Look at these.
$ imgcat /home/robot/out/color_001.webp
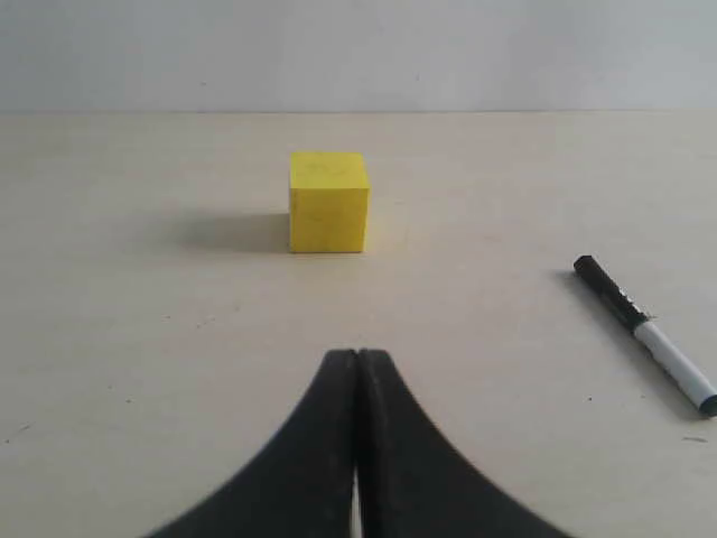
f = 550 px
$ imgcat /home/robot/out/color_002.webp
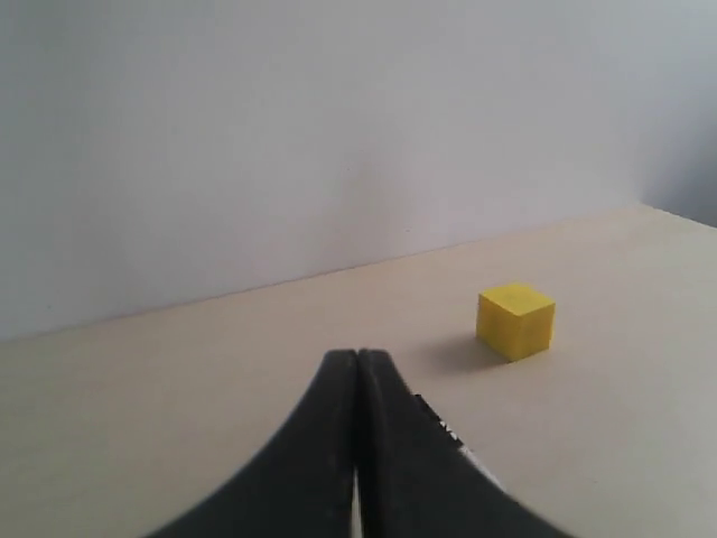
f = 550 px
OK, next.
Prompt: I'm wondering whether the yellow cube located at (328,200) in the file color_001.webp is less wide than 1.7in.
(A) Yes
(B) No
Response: (B) No

